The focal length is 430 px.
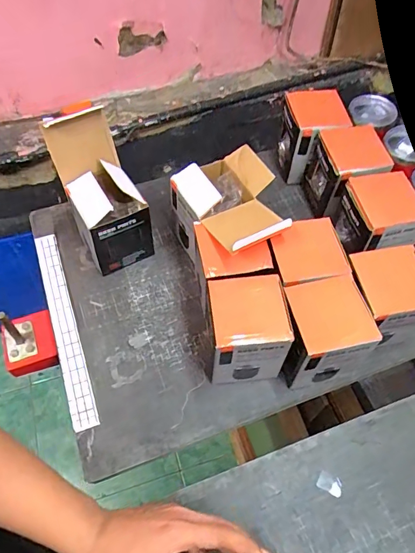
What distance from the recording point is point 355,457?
0.531 metres

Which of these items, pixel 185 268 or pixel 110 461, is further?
pixel 185 268

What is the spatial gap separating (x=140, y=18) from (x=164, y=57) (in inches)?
4.51

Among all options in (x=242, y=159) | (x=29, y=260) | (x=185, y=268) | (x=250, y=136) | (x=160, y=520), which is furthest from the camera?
(x=29, y=260)

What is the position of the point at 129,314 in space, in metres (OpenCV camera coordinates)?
(-0.115, 0.056, 0.636)

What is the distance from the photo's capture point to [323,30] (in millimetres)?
1069

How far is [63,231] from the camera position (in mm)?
711

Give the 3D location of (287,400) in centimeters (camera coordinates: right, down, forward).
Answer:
(10.6, 16.5, 57.5)

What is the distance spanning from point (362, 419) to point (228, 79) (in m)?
0.887

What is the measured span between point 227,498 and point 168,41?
0.929m

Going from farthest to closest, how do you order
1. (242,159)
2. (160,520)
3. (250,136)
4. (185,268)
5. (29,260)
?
1. (29,260)
2. (250,136)
3. (185,268)
4. (242,159)
5. (160,520)

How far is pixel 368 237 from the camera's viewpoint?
58.6 cm

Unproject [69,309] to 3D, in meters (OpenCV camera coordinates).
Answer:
(-0.202, 0.048, 0.635)

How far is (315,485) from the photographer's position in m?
0.517

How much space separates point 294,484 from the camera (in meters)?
0.518

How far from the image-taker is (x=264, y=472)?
523mm

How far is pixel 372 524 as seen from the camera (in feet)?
1.624

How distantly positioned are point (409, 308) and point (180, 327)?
0.997ft

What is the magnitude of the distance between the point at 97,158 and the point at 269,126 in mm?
678

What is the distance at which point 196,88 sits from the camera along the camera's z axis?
1092 mm

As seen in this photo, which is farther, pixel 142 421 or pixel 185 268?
pixel 185 268

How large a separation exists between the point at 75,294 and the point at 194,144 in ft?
2.040

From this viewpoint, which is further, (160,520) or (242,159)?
(242,159)
